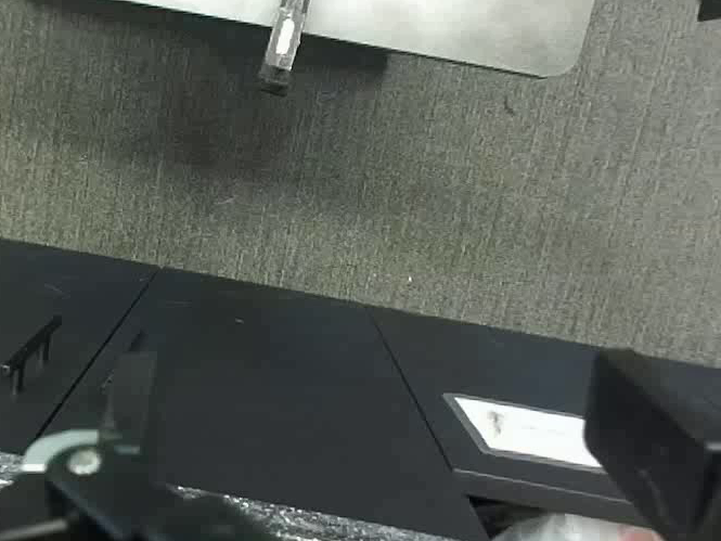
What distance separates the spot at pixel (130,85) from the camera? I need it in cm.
122.1 cm
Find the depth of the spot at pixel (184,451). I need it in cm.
54.4 cm
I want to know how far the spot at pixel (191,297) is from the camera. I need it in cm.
99.3 cm
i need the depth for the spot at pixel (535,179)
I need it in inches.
51.8 in
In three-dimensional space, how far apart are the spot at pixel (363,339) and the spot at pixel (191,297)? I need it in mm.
225 mm
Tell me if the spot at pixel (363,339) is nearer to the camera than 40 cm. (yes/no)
No
